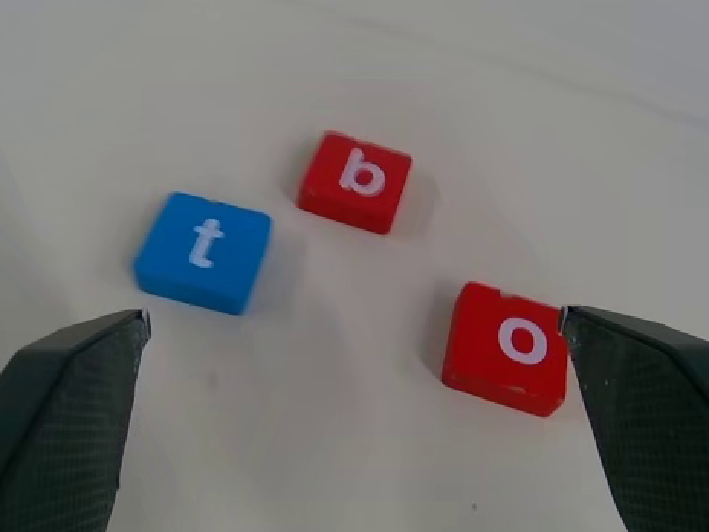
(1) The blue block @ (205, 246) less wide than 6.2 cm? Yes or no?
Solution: yes
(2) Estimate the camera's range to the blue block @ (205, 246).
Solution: 0.171 m
